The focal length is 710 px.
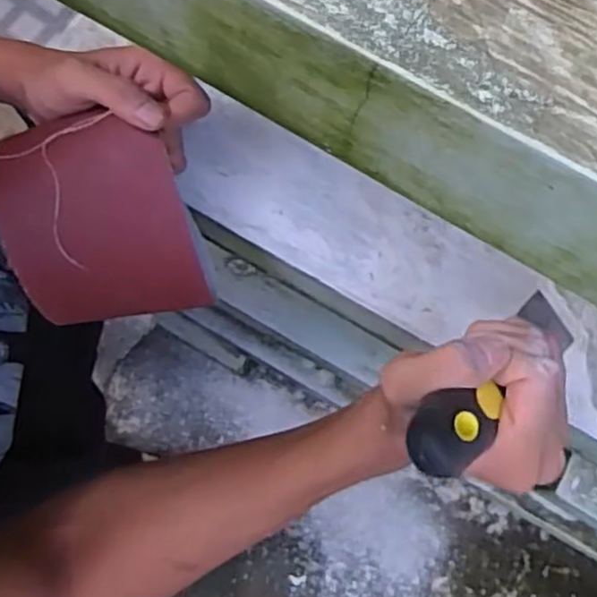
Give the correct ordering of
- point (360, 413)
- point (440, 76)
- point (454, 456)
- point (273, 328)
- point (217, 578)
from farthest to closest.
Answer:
point (217, 578) → point (273, 328) → point (360, 413) → point (454, 456) → point (440, 76)

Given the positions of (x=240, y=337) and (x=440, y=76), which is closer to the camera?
(x=440, y=76)

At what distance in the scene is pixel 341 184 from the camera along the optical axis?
1.553 ft

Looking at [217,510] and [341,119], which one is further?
[217,510]

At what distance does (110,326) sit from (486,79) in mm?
1482

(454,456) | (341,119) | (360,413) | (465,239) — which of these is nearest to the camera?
(341,119)

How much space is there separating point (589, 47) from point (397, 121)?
56mm

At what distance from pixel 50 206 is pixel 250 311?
370 mm

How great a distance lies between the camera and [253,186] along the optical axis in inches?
18.46

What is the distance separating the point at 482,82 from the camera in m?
0.189

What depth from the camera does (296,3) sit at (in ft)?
0.621

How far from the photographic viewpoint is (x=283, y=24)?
7.67 inches

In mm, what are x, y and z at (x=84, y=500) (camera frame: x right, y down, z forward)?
(-129, 121, 439)

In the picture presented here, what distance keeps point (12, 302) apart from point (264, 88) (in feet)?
1.110

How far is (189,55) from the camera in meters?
0.248

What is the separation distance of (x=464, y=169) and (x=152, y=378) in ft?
4.503

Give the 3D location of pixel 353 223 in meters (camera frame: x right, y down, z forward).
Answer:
(0.037, -0.050, 0.471)

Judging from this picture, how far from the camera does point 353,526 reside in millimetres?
1501

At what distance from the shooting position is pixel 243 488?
16.12 inches

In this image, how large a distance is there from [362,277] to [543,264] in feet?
0.722

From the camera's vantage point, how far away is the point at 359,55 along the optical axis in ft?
0.622

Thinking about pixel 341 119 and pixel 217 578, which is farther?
pixel 217 578

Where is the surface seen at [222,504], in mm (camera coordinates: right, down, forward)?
(-43, 115, 413)
